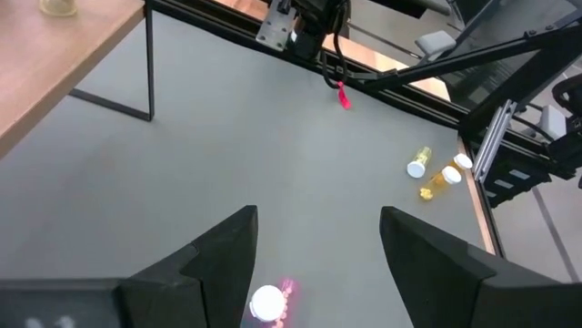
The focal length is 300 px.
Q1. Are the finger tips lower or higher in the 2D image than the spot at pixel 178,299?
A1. In the 2D image, the finger tips appear higher than the spot at pixel 178,299.

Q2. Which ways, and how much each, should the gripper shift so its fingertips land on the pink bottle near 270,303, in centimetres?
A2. I'd say 2.9 cm to the left, 12.5 cm down and 8.4 cm forward.

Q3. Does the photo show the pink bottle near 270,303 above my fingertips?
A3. No.

